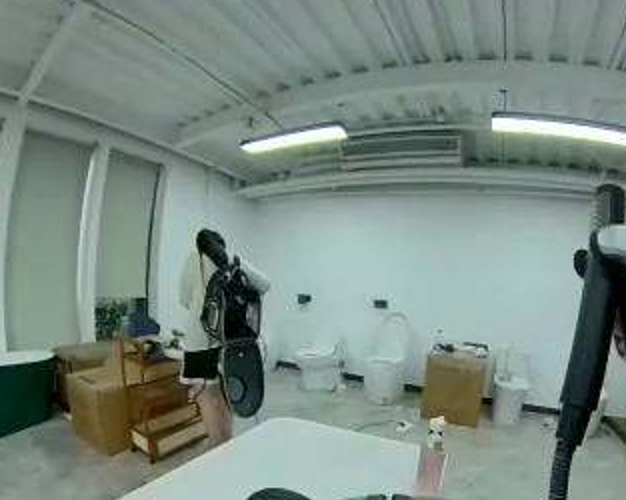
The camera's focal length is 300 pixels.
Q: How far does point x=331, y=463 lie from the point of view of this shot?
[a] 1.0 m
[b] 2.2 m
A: [a] 1.0 m
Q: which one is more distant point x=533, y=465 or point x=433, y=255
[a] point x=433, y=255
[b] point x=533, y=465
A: [a] point x=433, y=255
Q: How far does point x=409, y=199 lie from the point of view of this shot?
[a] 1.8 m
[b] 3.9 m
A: [b] 3.9 m
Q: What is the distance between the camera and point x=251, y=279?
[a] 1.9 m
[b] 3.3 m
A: [a] 1.9 m
